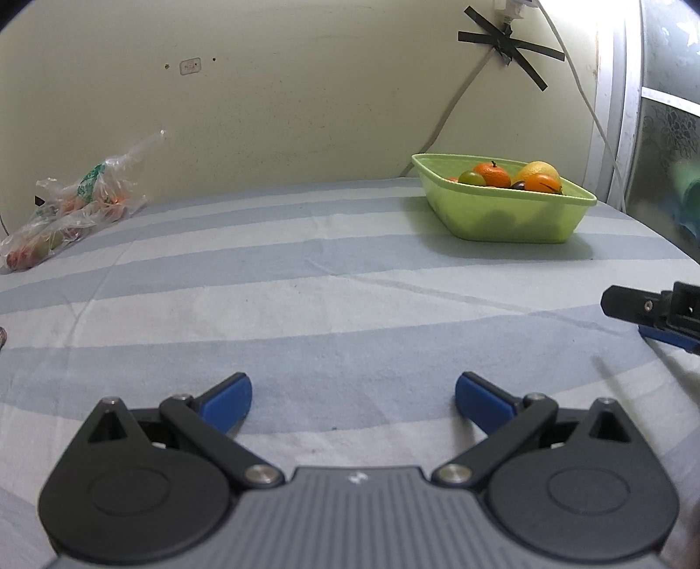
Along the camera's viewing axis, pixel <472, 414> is 12.3 centimetres out.
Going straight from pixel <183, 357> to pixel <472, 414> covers 15.4 centimetres.
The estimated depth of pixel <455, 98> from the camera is 43.5 centimetres.
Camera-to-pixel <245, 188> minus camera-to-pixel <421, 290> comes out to 25.5 centimetres.
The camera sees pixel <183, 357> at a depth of 16.7 centimetres.
